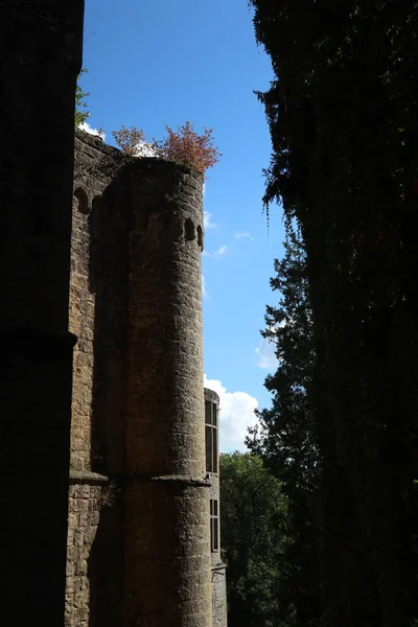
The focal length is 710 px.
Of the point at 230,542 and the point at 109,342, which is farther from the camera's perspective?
the point at 230,542

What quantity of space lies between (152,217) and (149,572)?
17.8 ft

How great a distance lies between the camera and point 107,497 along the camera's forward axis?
1022 centimetres

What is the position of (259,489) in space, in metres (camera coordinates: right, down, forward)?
(2.63, 9.13, 36.94)

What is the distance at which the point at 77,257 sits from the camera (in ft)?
34.7

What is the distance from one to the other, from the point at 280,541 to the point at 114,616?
84.5 ft

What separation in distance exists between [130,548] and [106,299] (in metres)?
3.70

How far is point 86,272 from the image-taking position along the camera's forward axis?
10703 millimetres

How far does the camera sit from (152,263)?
11.4m

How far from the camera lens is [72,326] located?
10156 mm

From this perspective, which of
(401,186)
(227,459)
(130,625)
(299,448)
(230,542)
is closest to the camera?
(401,186)

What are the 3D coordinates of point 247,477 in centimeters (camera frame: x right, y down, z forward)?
(201, 863, 3759)

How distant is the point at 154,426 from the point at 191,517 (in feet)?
4.77

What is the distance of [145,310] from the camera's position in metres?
11.2

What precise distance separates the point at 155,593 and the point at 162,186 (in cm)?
624

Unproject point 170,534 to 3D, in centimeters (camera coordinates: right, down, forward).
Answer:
(-55, 320, 1032)

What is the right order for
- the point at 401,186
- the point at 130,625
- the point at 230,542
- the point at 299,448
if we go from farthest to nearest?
1. the point at 230,542
2. the point at 299,448
3. the point at 130,625
4. the point at 401,186

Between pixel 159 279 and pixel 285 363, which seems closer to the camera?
pixel 159 279

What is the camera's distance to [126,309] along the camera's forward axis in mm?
11227

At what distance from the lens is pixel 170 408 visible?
35.5ft

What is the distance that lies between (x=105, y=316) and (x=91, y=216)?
1563mm

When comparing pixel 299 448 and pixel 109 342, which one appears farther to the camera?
pixel 299 448

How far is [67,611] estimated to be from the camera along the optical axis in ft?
30.4
